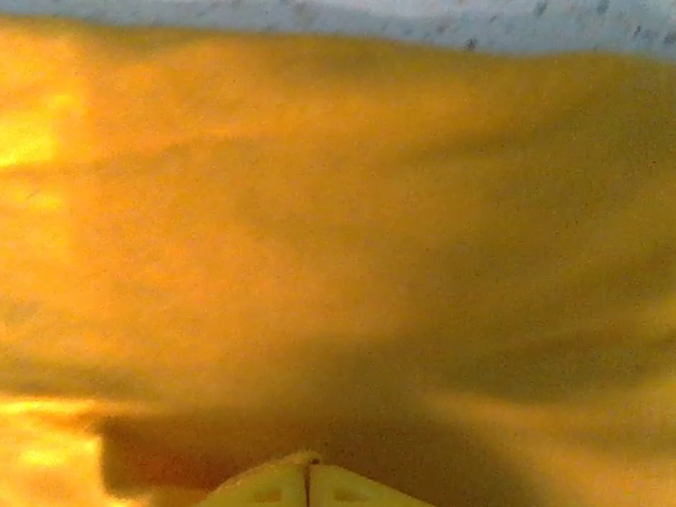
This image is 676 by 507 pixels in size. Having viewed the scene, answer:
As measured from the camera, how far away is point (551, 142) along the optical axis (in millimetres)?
100

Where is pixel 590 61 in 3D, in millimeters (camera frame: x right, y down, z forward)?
(43, -32, 100)

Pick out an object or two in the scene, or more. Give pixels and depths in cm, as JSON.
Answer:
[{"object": "t-shirt", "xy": [272, 223], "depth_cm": 11.6}]

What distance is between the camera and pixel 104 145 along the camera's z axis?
12.7 cm

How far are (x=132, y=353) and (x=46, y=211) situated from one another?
0.133 feet

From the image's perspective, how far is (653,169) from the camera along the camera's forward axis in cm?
9.7

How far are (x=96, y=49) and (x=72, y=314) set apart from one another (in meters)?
0.062

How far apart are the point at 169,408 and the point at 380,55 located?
0.298 ft

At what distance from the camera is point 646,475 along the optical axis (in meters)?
0.104

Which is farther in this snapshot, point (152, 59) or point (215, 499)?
point (152, 59)

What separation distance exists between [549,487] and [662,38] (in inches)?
3.20

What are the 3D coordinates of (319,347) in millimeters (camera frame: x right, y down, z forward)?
(-4, 19, 115)

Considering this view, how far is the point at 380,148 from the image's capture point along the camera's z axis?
10.8 centimetres

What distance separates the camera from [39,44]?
129mm

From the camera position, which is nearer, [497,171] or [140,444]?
[497,171]

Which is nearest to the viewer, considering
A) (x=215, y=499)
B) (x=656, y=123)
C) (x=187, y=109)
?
(x=215, y=499)

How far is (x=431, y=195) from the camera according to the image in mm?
105

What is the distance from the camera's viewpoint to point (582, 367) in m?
0.103
